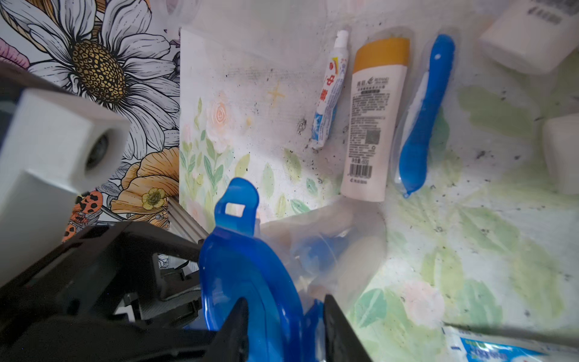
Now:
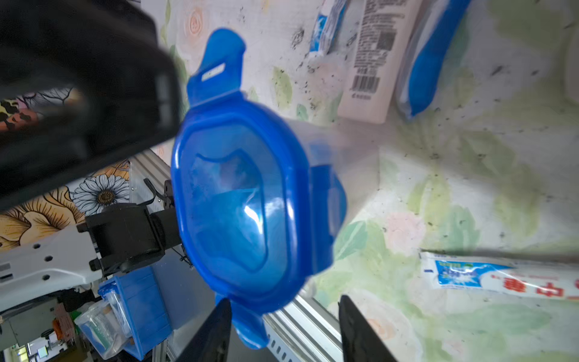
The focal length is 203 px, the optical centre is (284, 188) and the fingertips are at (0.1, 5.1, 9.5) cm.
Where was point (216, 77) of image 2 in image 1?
[236, 217]
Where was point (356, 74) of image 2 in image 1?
[351, 163]
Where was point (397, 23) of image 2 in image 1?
[380, 123]
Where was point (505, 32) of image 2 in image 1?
[480, 123]
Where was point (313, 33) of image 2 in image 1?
[312, 127]
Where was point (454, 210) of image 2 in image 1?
[469, 283]
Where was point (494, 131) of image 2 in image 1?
[492, 208]
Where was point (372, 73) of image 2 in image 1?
[364, 162]
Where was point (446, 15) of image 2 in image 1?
[421, 115]
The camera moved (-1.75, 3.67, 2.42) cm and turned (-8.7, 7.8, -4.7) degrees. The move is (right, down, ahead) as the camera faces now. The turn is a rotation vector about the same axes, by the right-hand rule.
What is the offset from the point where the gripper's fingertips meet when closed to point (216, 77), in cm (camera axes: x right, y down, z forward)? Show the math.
In image 1: (236, 217)
Lens distortion: small, but non-square pixels can throw off triangulation
Depth by eye ≈ 7.5 cm
Right of the camera ≈ -2.5 cm
Down from the camera ≈ -3.9 cm
From the fingertips = (right, down, depth) - fingertips = (-2.5, -3.9, 7.5) - (0.1, 5.1, 9.5) = (-2.6, -9.0, -2.0) cm
Between the fingers? no
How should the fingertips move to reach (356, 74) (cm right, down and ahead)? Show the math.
In image 1: (351, 163)
Lens distortion: small, but non-square pixels can throw off triangulation
Depth by eye ≈ 15.3 cm
Right of the camera ≈ 5.5 cm
Down from the camera ≈ -8.0 cm
From the fingertips = (right, down, depth) - fingertips = (5.5, -8.0, 15.3) - (0.1, 5.1, 9.5) = (5.4, -13.1, 5.8) cm
Between the fingers? no
